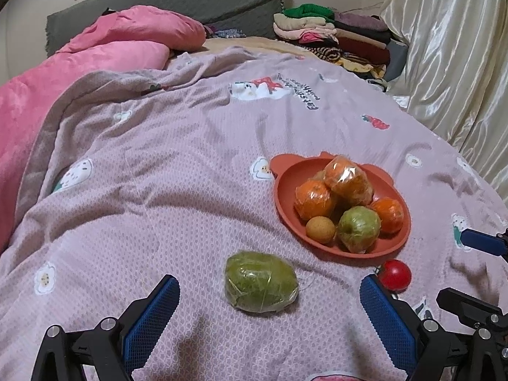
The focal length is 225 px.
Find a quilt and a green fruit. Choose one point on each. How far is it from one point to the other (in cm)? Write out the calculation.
Quilt: at (152, 188), depth ≈ 19.6 cm
Green fruit: at (260, 286), depth ≈ 13.9 cm
Difference across the image ≈ 12.9 cm
Depth difference = 19.6 - 13.9 = 5.7 cm
Total distance = sqrt(difference across the image^2 + depth difference^2) = sqrt(12.9^2 + 5.7^2) = 14.1 cm
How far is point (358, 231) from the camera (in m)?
0.181
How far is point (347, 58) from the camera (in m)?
1.300
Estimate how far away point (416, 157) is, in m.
0.317
